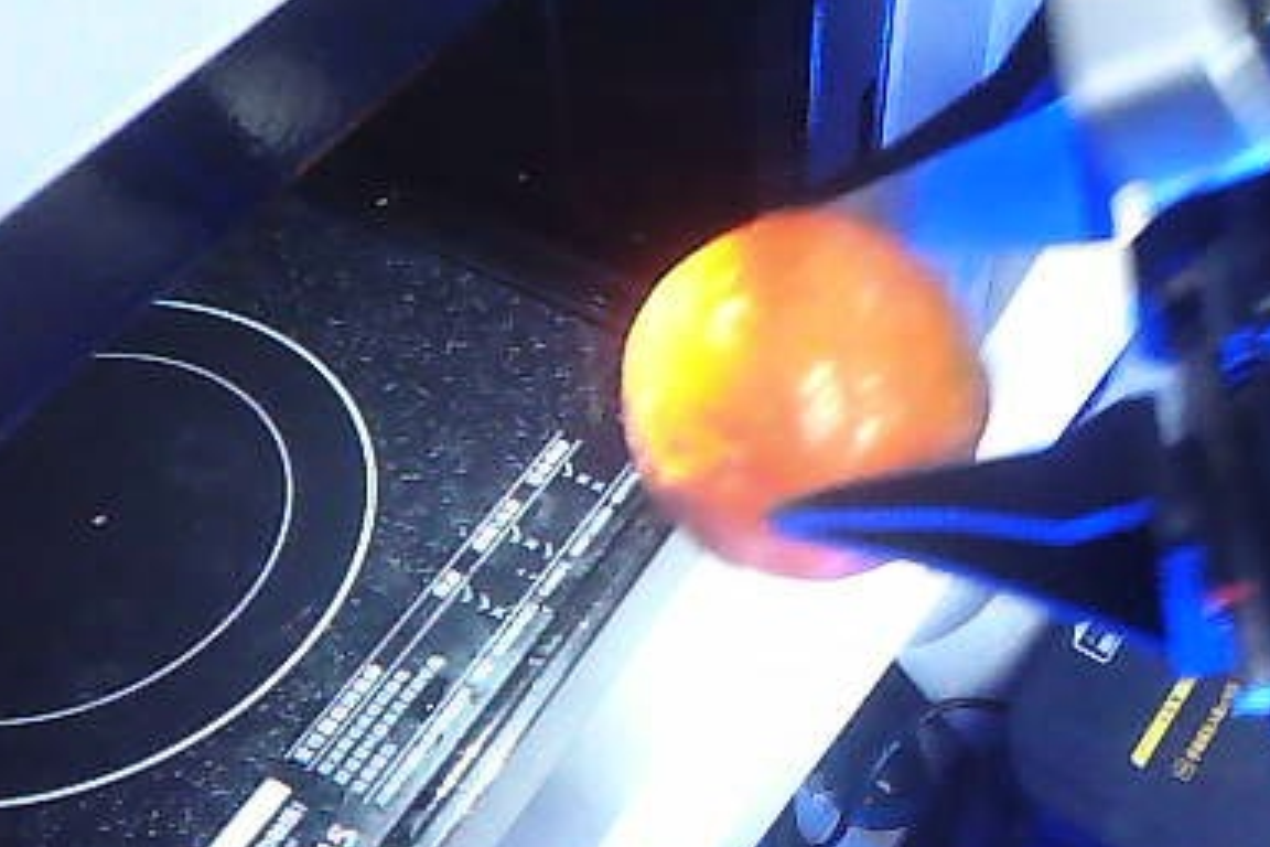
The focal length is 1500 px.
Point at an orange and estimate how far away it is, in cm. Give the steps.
Location: (798, 358)
Edge pixels: (672, 513), (922, 263)
Size in pixels = √((922 − 672)² + (513 − 263)²) = 354 px
Real size ≈ 7.0 cm
Depth = focal length × real size ÷ size in pixels = 1500 × 7.0 ÷ 354 = 29.7 cm
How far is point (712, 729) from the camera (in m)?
0.40
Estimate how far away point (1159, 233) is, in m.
0.28
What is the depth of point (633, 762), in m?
0.38
